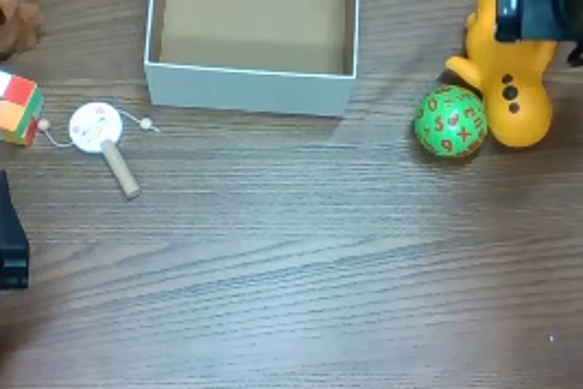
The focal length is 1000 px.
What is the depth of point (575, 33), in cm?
77.4
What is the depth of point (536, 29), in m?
0.78
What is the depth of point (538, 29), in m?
0.78
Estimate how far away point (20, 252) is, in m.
0.71
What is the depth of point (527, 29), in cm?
77.9
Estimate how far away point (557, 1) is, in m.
0.76
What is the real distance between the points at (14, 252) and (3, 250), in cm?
0.8
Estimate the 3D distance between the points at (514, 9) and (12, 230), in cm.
42.7
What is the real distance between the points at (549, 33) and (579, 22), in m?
0.05
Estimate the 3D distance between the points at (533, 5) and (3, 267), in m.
0.45
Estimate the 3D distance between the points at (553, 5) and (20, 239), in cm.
44.2
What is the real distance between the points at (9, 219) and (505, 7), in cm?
42.1
